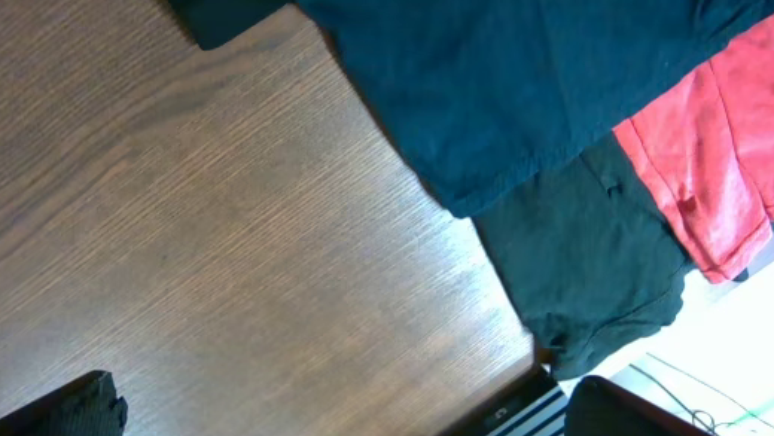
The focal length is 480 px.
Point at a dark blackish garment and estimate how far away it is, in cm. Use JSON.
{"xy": [590, 259], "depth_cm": 34.0}
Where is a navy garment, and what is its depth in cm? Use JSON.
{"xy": [511, 51], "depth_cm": 25.9}
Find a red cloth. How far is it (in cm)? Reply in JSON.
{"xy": [722, 142], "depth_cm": 31.5}
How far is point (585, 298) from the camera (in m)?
0.35
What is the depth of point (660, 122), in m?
0.30
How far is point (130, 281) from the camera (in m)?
0.28
